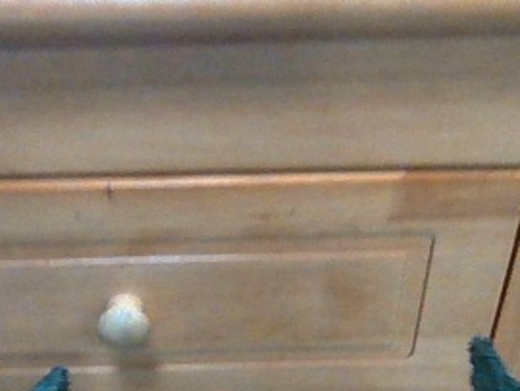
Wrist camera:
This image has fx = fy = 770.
how wide the round knob at (124,326) is (metres)?

0.024 metres.

What is the distance between the camera and the round knob at (124,326) (metres)?

0.363 metres.

